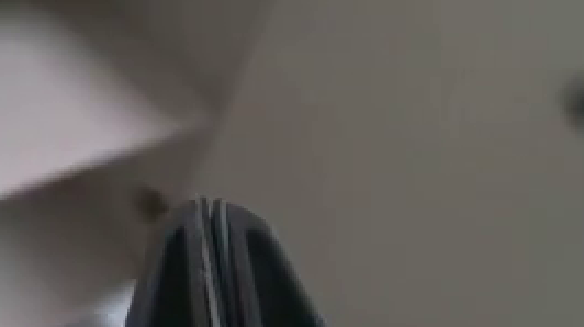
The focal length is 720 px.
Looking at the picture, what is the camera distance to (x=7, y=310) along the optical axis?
68.2 centimetres

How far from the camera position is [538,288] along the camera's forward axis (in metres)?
0.543

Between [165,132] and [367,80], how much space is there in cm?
16.9

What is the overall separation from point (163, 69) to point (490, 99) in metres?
0.287

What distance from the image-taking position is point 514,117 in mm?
512

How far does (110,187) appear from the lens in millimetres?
789

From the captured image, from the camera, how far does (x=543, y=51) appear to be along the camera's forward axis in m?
0.488

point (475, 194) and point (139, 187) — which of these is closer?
point (475, 194)

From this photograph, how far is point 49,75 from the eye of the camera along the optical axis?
0.587 m

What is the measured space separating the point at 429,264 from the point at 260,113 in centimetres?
18.5

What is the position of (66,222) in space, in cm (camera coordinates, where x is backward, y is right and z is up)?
(-79.4, -25.9, -6.6)

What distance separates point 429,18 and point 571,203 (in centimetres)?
15.3

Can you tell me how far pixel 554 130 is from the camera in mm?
500

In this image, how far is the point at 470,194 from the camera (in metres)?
0.549

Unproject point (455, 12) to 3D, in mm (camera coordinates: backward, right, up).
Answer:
(-507, 101, 96)

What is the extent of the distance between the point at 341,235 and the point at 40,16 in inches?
13.07

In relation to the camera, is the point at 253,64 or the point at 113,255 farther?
the point at 113,255

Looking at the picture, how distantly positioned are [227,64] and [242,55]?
2.1cm

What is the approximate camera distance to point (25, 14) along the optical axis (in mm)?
635

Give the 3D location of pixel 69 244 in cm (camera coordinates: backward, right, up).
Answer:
(-77.5, -25.1, -8.9)

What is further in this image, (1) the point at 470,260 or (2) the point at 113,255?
(2) the point at 113,255
